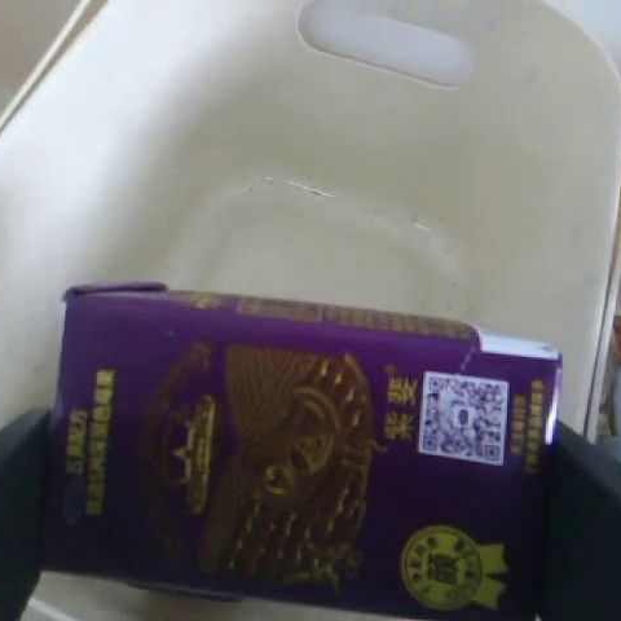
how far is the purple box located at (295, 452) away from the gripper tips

around 1.1 inches

